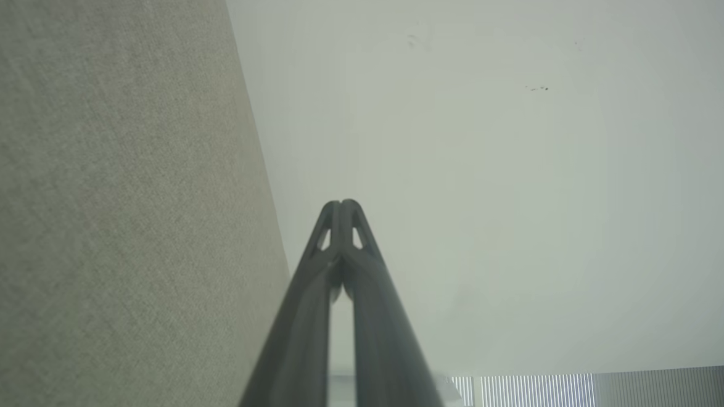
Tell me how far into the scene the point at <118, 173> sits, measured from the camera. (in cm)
16.7 centimetres or so.
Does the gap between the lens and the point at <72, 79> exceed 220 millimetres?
no
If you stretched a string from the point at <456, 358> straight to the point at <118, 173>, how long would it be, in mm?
They're about 1106 millimetres apart.
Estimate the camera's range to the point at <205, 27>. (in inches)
The point at <205, 27> sits about 10.5 inches away.
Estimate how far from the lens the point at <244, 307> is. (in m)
0.339 metres from the camera.
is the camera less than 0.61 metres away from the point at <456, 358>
no
